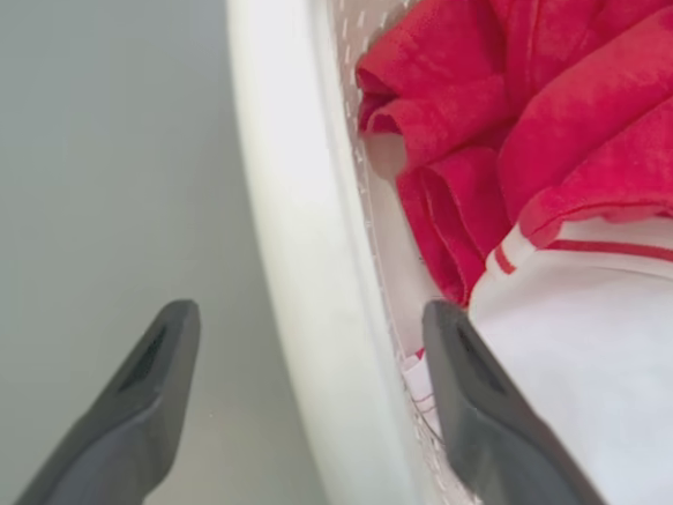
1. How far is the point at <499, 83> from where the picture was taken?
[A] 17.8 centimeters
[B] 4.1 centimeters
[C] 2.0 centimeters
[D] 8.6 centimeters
A
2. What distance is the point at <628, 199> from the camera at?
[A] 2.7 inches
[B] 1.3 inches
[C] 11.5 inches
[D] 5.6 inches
D
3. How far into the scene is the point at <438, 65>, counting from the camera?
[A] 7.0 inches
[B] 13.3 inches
A
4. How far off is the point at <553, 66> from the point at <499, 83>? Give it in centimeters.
1.6 centimeters
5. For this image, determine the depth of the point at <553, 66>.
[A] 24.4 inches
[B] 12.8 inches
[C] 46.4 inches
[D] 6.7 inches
D
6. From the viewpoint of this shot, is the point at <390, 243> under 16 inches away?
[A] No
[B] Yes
B
